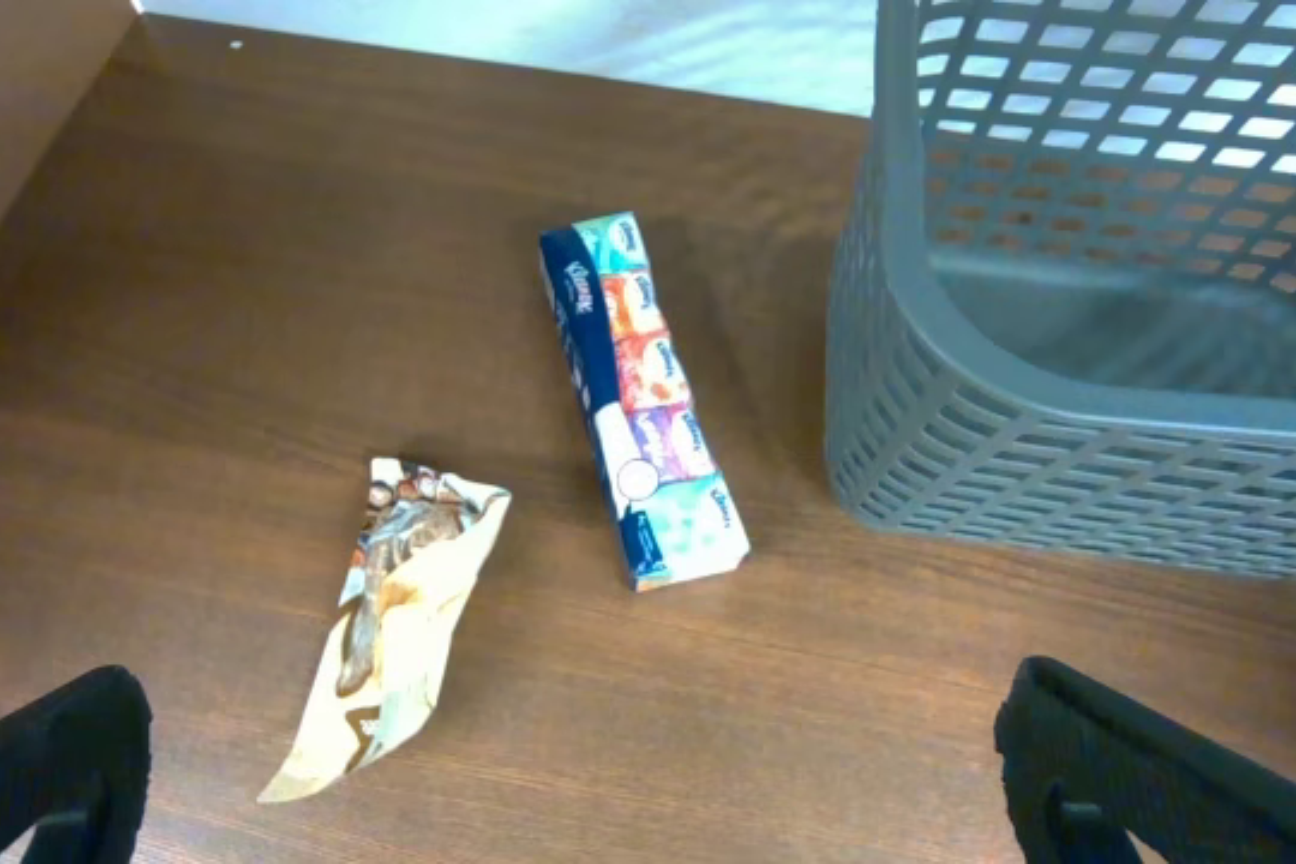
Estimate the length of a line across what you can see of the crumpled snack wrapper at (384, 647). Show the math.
True size ~ 18.2 cm
Edges: (341, 776), (443, 474)
Size in pixels = sqrt((443 - 341)**2 + (776 - 474)**2) = 319 px
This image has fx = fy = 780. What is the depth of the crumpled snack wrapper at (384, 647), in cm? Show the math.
Depth = focal length * true size / size in pixels = 780 * 18.2 / 319 = 44.5 cm
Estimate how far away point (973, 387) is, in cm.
29.2
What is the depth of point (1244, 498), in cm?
34.7
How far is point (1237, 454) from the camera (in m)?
0.30
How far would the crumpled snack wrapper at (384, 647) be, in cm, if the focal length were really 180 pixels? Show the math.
Depth = focal length * true size / size in pixels = 180 * 18.2 / 319 = 10.3 cm
